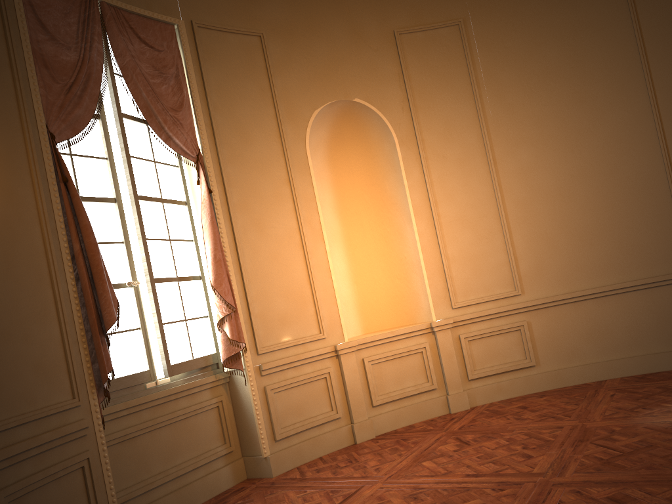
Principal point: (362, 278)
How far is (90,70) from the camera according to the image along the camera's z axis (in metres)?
3.95

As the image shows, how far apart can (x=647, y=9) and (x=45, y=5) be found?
5.01 meters

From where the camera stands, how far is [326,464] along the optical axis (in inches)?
183

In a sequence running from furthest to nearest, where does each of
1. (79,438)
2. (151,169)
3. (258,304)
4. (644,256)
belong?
(644,256) → (258,304) → (151,169) → (79,438)

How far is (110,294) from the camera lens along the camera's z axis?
3.57 meters

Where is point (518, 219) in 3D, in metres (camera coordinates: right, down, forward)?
(1.54, -0.59, 5.77)

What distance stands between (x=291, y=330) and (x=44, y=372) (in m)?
2.12

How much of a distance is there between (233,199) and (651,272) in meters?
3.91

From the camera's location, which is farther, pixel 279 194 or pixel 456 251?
pixel 456 251

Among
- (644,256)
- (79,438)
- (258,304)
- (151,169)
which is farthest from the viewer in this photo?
(644,256)

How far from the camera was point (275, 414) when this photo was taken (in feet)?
15.5

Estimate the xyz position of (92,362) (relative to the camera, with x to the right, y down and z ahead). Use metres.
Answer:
(-1.69, 0.52, 3.64)

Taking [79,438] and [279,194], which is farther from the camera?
[279,194]

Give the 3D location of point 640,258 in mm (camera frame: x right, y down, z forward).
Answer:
(2638, -196, 5537)

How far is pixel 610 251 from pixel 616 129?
45.7 inches

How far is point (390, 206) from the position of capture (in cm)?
589

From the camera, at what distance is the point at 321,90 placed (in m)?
5.48

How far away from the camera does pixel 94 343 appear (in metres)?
3.51

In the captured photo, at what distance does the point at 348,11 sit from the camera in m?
5.68

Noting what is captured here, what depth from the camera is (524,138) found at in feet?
18.9

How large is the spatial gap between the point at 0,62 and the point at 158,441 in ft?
8.53

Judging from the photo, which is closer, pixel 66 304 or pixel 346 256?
pixel 66 304

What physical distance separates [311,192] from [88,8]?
220cm
